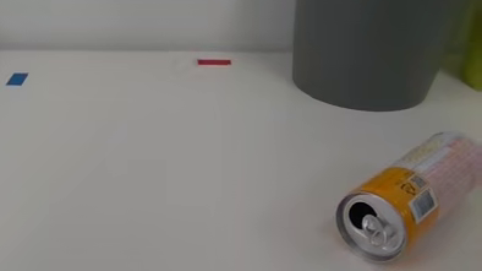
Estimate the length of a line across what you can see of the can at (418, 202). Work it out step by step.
Real size: about 4.9 cm
Endpoints: (393, 165), (434, 224)
Apparent size = sqrt((434 - 393)^2 + (224 - 165)^2) = 72 px
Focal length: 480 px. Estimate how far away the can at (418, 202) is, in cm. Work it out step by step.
Depth = focal length * real size / apparent size = 480 * 4.9 / 72 = 32.7 cm
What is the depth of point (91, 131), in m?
0.48
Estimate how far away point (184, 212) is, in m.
0.38
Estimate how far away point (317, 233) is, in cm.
35.6
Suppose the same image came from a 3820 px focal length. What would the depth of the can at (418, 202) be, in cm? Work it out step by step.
Depth = focal length * real size / apparent size = 3820 * 4.9 / 72 = 260.0 cm
